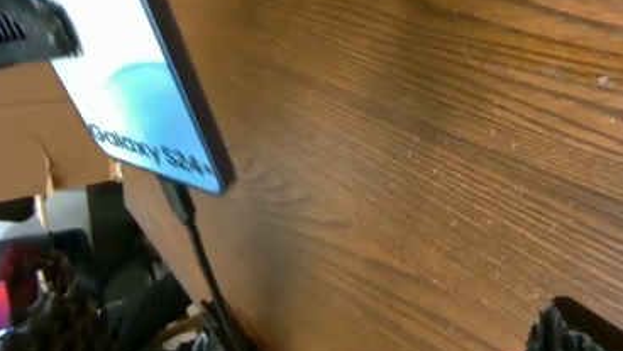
Input: Give the depth of the surface at x=241, y=17 relative to the camera. I need it in cm. A rough figure will do.
Output: 45 cm
Input: Let me know the depth of the surface at x=270, y=68. I need it in cm. A rough figure will do.
Output: 43 cm
Input: What's the straight distance from the surface at x=444, y=236 over to the surface at x=270, y=68? I need it in cm. A rough figure will do.
Output: 20 cm
Input: Order the surface at x=312, y=128 and the surface at x=197, y=204 by distance to the camera: which is closest?
Output: the surface at x=312, y=128
Input: Quick one: depth of the surface at x=522, y=183? I need it in cm. A rough figure will do.
Output: 25 cm
Input: What's the range from the camera to the surface at x=544, y=19? I need it in cm. A rough figure will do.
Output: 22 cm
